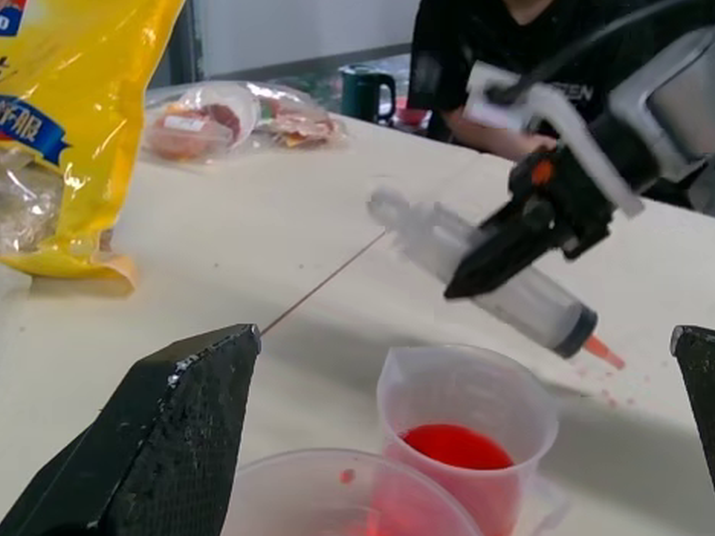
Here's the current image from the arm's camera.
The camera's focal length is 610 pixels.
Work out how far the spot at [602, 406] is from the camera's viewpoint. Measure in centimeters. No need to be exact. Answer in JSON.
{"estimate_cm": 36}

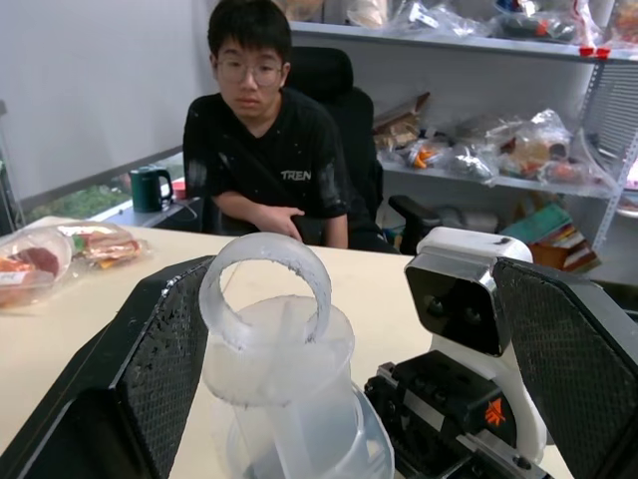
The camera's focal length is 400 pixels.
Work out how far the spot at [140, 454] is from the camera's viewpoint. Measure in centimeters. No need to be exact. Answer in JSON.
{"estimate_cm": 6}

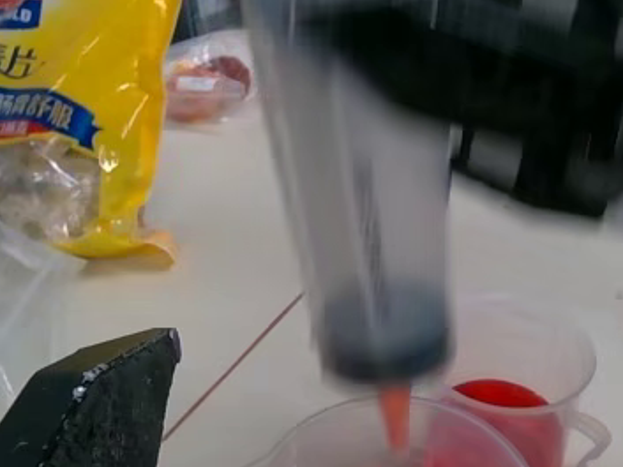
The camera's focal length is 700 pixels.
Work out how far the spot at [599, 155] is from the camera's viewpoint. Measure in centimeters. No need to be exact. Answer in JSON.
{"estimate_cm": 16}

